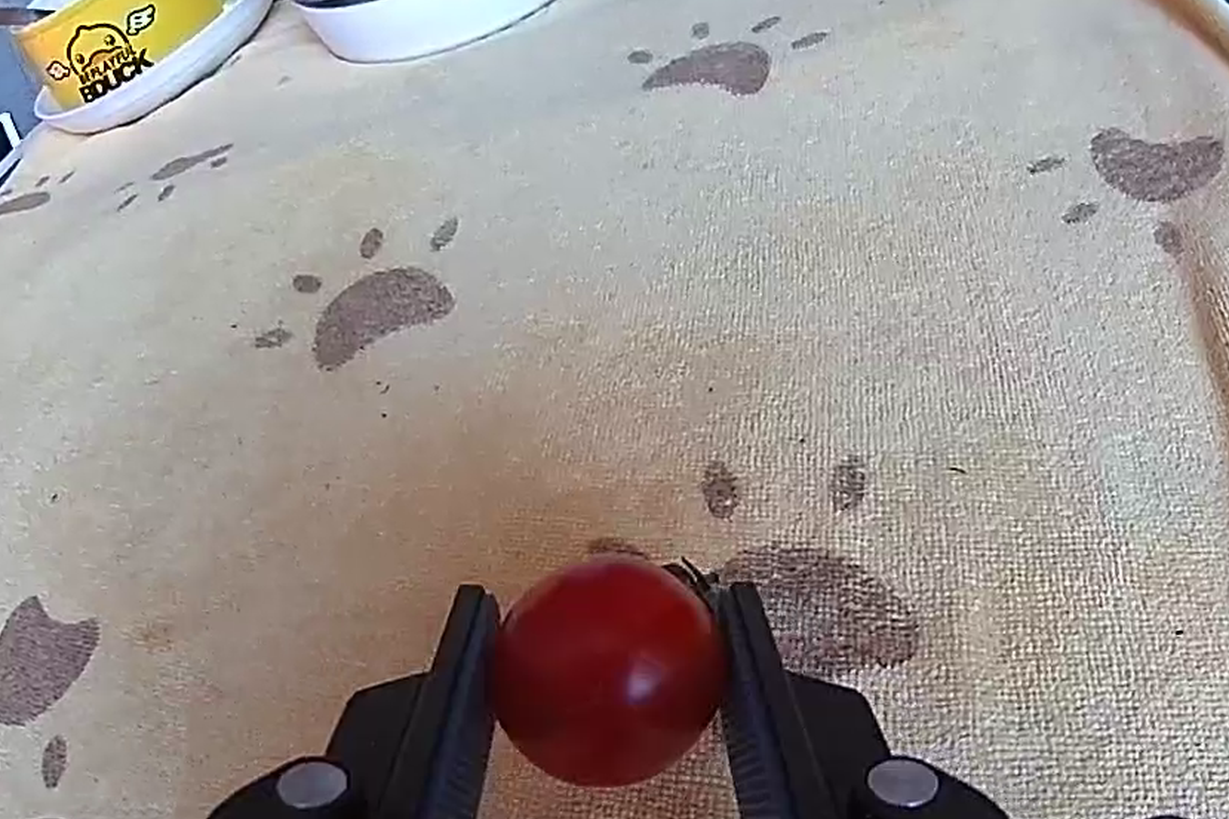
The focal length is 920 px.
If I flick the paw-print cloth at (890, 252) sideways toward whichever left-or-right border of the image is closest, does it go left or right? Right.
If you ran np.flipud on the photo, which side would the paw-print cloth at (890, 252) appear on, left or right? Right.
